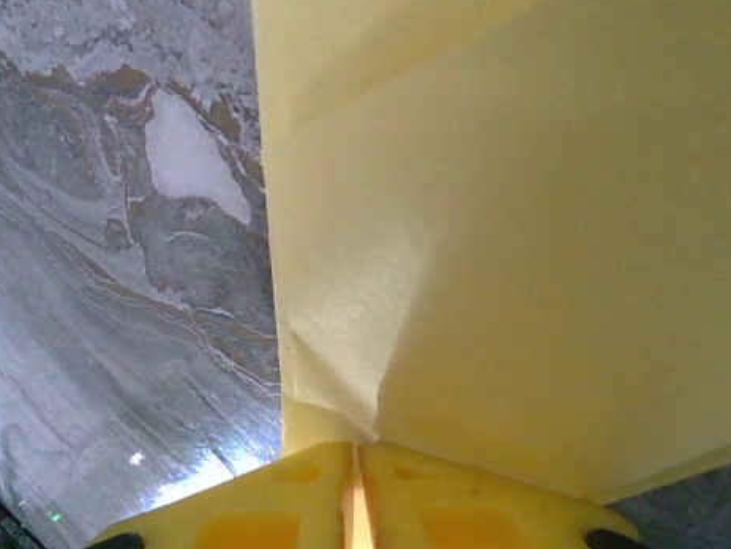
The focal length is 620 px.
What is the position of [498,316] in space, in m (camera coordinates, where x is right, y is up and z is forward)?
(0.013, -0.004, 0.063)

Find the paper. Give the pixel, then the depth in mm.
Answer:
(564, 169), 51 mm

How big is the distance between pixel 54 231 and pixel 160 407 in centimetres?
4.5

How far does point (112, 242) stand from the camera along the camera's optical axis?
0.11 meters

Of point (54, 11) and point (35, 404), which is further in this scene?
point (35, 404)

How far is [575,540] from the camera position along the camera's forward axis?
0.208 feet

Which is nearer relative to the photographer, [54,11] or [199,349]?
[54,11]

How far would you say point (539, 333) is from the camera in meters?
0.06

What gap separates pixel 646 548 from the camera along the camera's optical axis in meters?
0.06

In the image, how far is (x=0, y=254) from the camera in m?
0.16

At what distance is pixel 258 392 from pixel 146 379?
4.3cm

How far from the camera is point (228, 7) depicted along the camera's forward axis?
67mm

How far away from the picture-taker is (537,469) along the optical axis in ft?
0.23

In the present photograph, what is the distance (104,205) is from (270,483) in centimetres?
6.1

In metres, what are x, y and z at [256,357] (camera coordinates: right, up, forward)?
(-0.018, -0.013, 0.102)

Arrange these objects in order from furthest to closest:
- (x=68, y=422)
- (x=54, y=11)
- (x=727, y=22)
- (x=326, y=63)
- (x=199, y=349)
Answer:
(x=68, y=422), (x=199, y=349), (x=54, y=11), (x=326, y=63), (x=727, y=22)

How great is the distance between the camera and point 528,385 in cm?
6.5

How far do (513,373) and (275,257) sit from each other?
0.115ft
